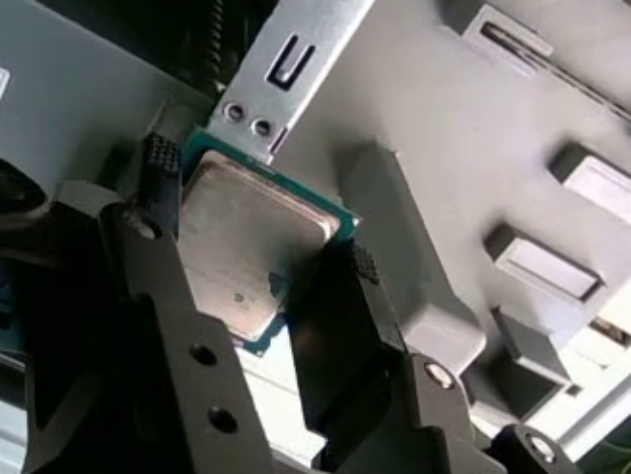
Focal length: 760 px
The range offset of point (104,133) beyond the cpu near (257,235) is 35mm.
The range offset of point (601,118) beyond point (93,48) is 189mm.
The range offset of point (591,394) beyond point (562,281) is 59mm.
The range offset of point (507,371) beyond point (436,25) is 79mm.
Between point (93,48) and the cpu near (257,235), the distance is 64mm.
